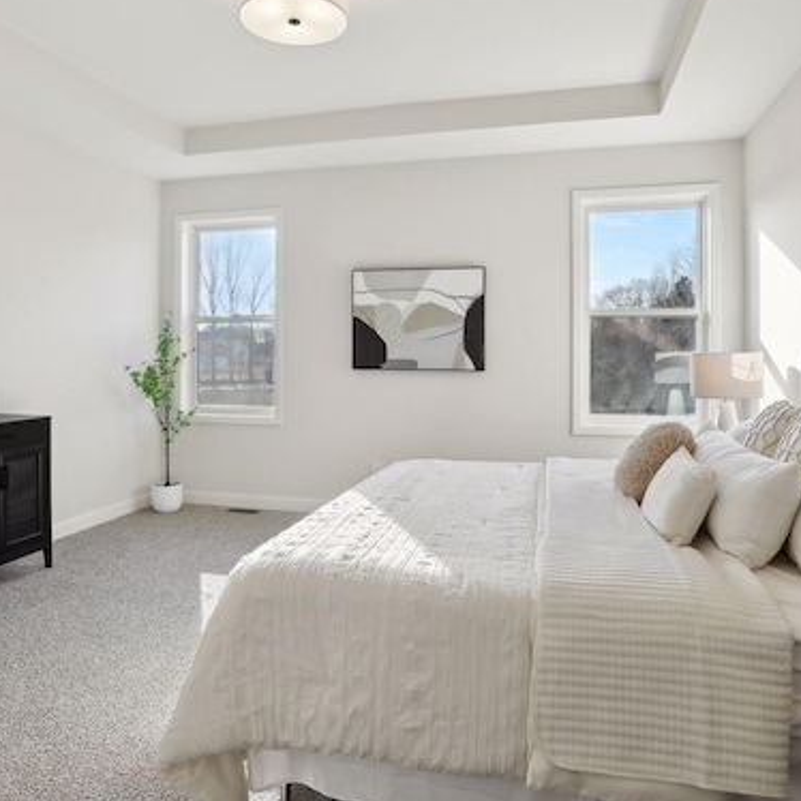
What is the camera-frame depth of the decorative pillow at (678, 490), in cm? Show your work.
Opposite edges: (701, 463), (657, 533)
Real span across the view ≈ 24.5 cm
Span in the image = √((701 − 657)² + (533 − 463)²) = 83 px
Focal length ≈ 650 px
Depth = focal length × real span / span in the image = 650 × 24.5 / 83 = 191.9 cm
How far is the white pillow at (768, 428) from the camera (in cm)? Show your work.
Opposite edges: (784, 400), (756, 453)
Real span across the view ≈ 21.3 cm
Span in the image = √((784 − 756)² + (453 − 400)²) = 60 px
Depth = focal length × real span / span in the image = 650 × 21.3 / 60 = 230.8 cm
